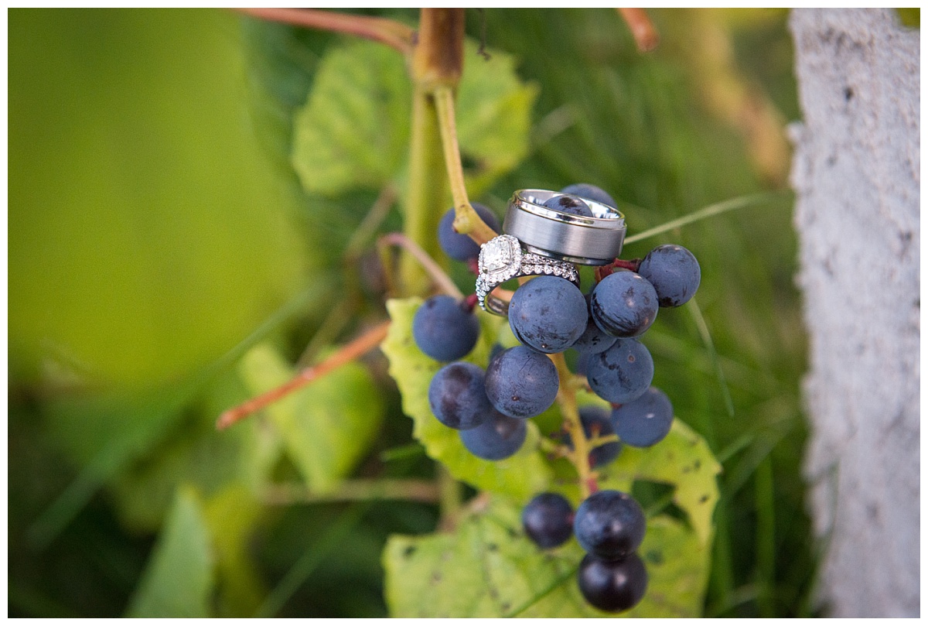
How broad is the dark blue grape at (547,314)? Approximately 0.6 inches
Give me the width of the grape cluster at (535,384), please. Approximately 1.7 inches
The dark blue grape at (547,314) is how far from the camera? Approximately 7.0 inches
How long is the grape cluster at (535,384) from one end to the other? Approximately 3.2 inches
